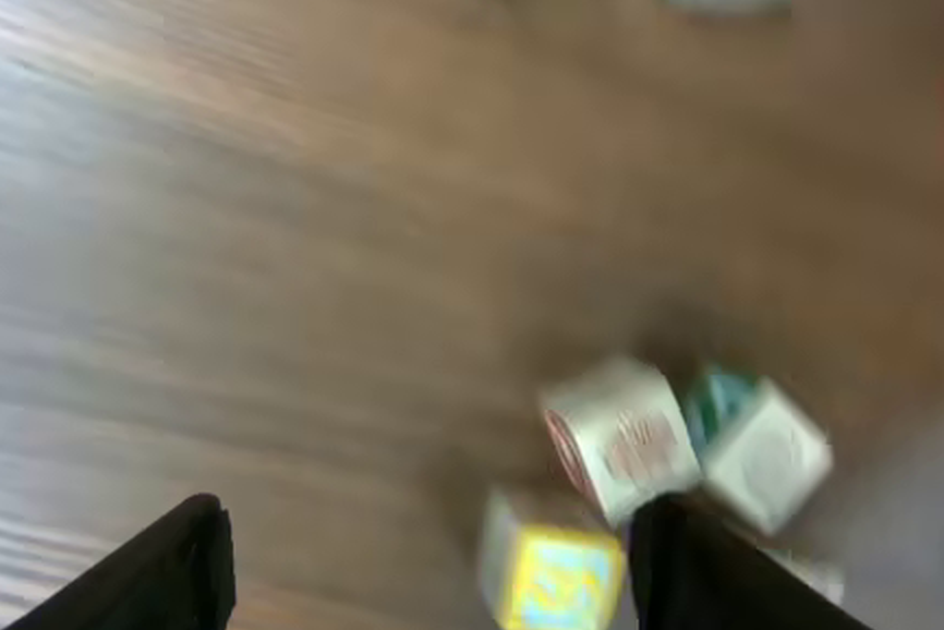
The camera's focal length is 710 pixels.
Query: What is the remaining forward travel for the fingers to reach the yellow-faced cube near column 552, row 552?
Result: 6.4 centimetres.
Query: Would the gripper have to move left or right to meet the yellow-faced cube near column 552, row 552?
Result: Right.
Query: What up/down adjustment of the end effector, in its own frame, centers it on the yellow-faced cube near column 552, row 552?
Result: Down: 7.3 centimetres.
